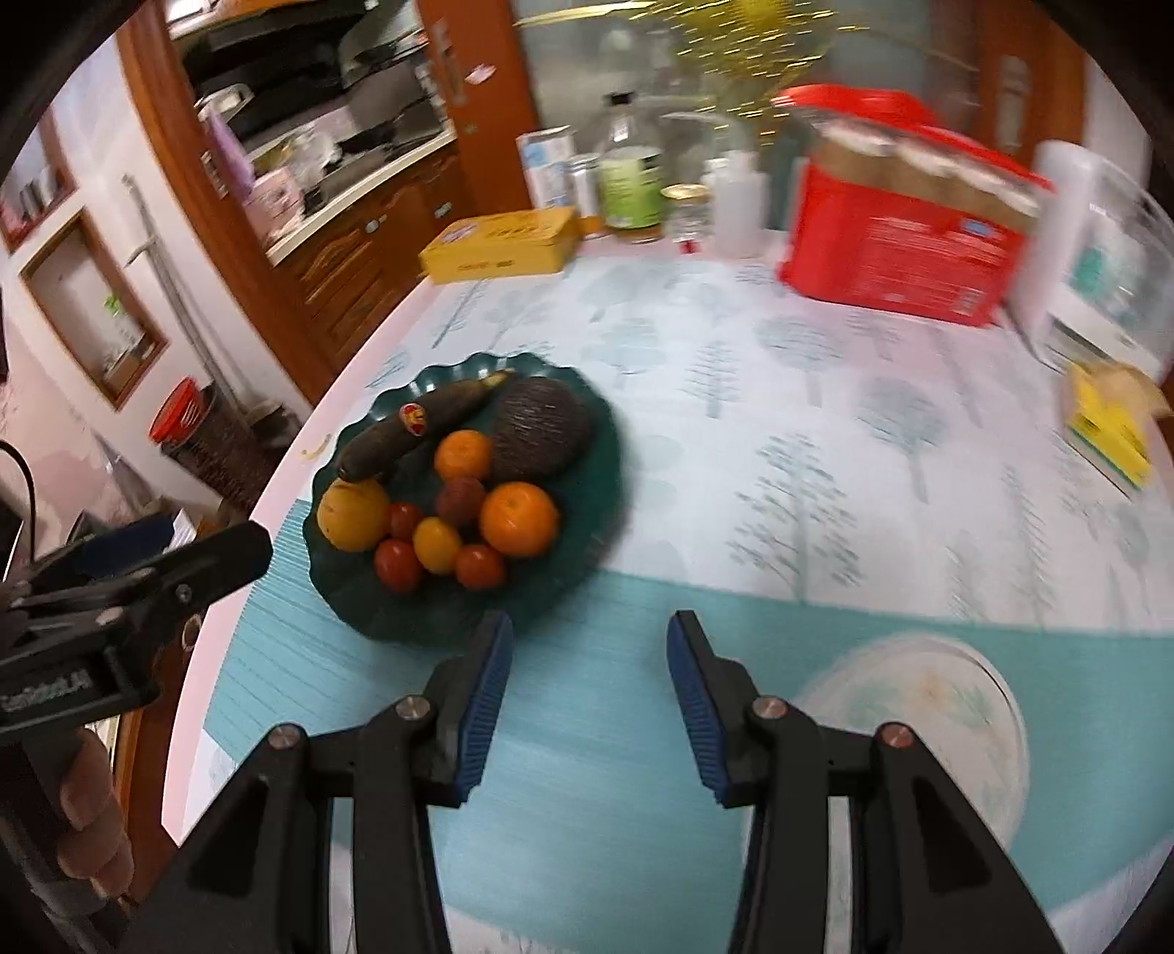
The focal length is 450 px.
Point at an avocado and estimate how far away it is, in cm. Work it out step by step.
Location: (540, 422)
Edges: (540, 376), (542, 477)
Apparent span = √((542 - 540)² + (477 - 376)²) = 101 px
True span ≈ 6.4 cm
Distance = focal length × true span / apparent span = 450 × 6.4 / 101 = 28.5 cm
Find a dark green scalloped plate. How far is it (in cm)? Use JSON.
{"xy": [442, 610], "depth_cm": 25.4}
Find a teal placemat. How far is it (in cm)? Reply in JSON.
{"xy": [593, 839], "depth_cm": 18.5}
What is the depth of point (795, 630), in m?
0.229
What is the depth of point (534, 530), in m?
0.251
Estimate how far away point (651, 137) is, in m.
0.382
